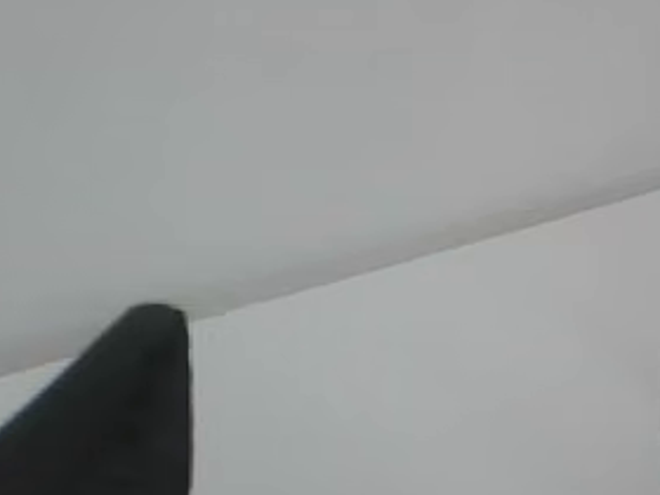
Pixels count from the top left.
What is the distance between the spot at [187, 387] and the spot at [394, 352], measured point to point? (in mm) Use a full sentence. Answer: The real-world distance between the spot at [187, 387] and the spot at [394, 352] is approximately 516mm.
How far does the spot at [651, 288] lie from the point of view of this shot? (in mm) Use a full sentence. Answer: In this image, the depth of the spot at [651, 288] is roughly 724mm.
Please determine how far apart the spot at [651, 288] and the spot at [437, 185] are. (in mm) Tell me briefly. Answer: Straight-line distance, the spot at [651, 288] to the spot at [437, 185]: 152mm.
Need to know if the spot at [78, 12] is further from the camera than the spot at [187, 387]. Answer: Yep
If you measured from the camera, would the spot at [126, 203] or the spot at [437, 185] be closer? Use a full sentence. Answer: Of the spot at [126, 203] and the spot at [437, 185], the shallower in depth is the spot at [126, 203].
